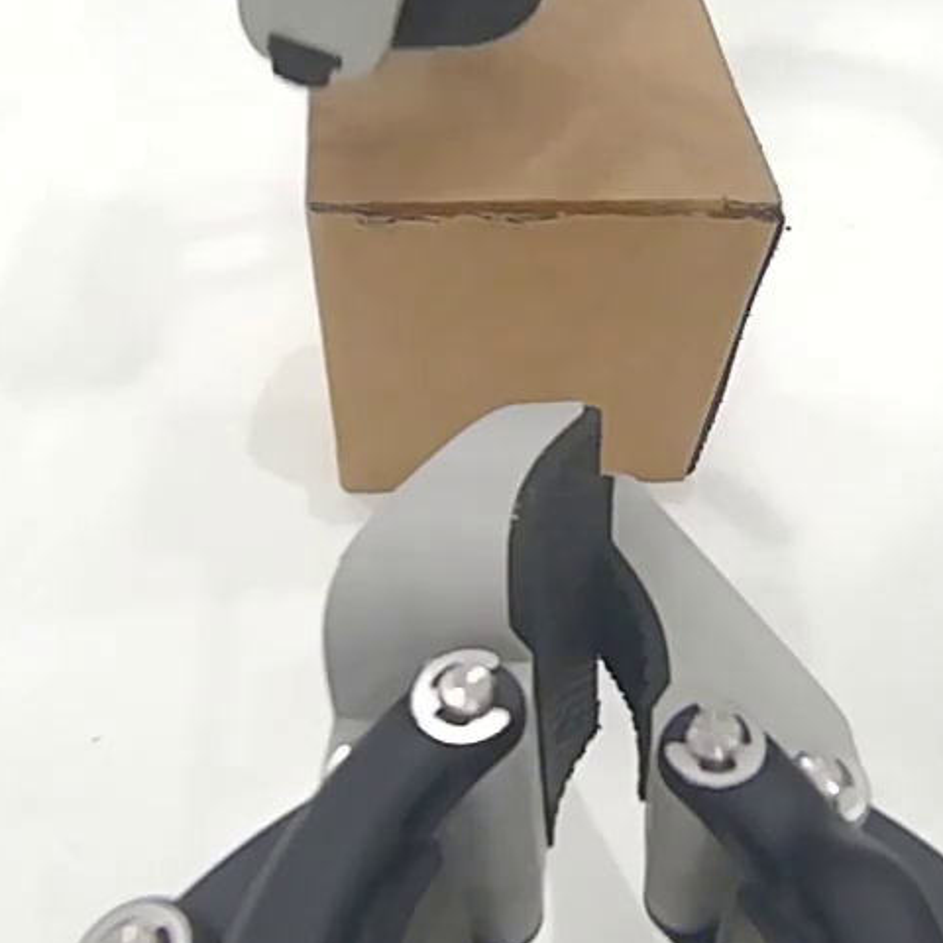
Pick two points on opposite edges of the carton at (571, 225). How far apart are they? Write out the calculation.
Physical span ≈ 8.2 cm
Endpoints: (309, 234), (782, 219)
Span in the image = sqrt((782 - 309)^2 + (234 - 219)^2) = 473 px
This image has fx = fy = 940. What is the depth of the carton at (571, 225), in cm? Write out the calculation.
Distance = focal length * physical span / span in the image = 940 * 8.2 / 473 = 16.3 cm
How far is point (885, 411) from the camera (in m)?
0.253
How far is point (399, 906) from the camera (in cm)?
7.7
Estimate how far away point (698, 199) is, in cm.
16.3
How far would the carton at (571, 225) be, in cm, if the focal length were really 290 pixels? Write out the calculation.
Distance = focal length * physical span / span in the image = 290 * 8.2 / 473 = 5.0 cm
